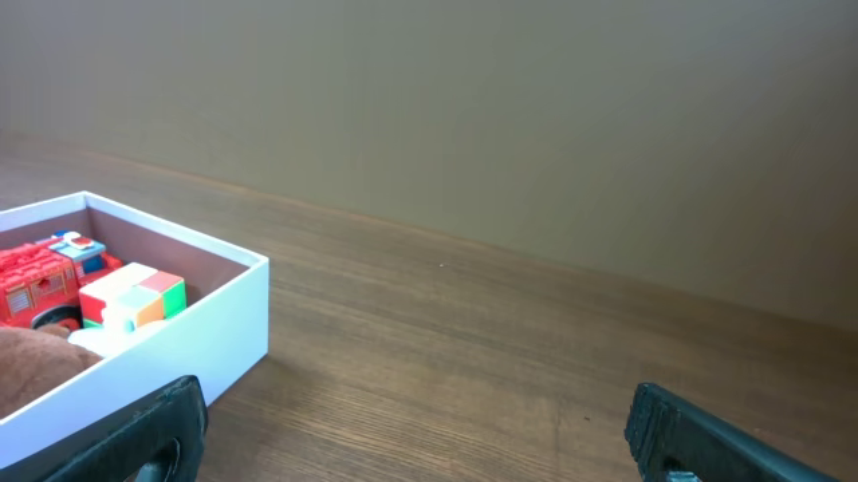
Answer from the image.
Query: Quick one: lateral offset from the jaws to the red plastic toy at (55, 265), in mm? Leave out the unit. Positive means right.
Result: -263
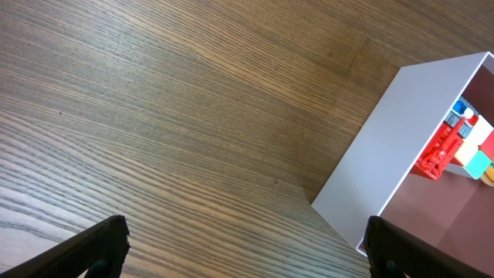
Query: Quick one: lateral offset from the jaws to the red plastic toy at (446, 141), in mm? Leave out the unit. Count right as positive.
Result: 182
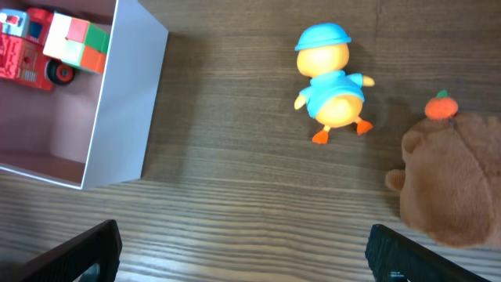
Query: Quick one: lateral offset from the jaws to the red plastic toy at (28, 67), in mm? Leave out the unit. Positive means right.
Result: -249
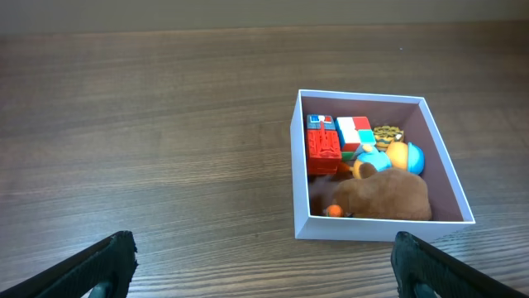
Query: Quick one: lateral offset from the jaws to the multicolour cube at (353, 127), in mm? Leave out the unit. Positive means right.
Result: 134
